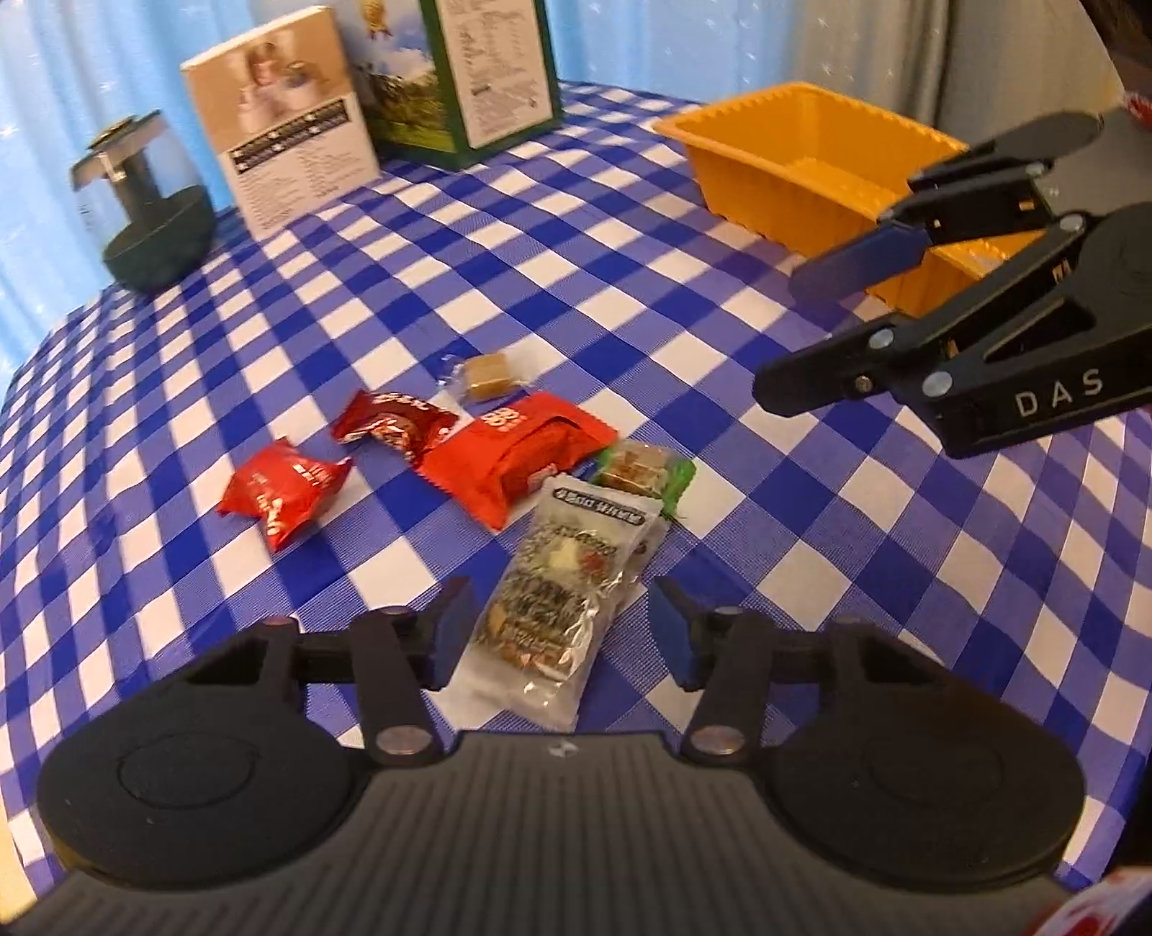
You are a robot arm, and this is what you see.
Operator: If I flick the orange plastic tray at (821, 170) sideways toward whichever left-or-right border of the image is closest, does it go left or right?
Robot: Right
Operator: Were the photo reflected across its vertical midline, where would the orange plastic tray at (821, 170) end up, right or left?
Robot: Left
